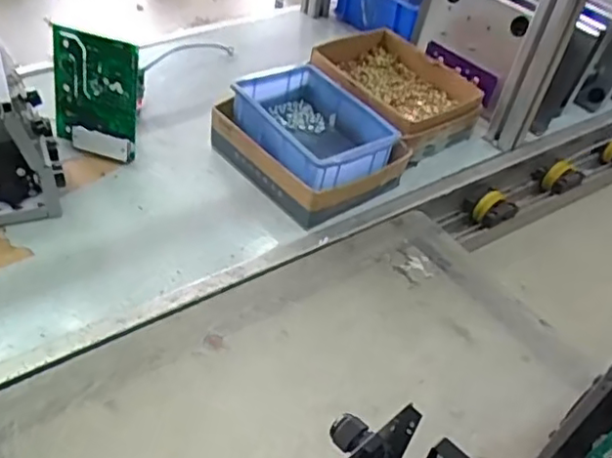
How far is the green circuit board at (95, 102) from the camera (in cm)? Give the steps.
Edges: (95, 34), (95, 154)
True span ~ 15.1 cm
Span in the image = 154 - 34 = 120 px
Focal length ~ 620 px
Depth = focal length * true span / span in the image = 620 * 15.1 / 120 = 78.0 cm
